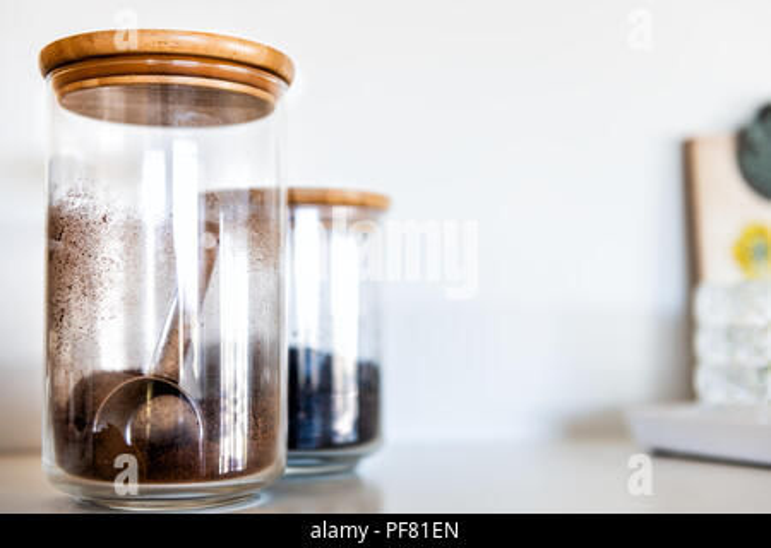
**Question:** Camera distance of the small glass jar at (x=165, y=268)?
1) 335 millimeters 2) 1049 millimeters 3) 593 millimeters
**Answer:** 3

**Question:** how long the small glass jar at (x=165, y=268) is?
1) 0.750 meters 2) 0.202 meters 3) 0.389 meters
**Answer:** 2

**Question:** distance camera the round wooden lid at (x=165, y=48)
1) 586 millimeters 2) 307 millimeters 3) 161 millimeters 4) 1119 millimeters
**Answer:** 1

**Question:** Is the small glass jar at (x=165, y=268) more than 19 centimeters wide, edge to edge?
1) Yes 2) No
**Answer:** 2

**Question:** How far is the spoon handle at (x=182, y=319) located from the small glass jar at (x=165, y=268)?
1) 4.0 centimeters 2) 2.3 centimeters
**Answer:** 2

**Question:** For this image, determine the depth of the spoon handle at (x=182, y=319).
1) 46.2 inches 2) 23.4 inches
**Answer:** 2

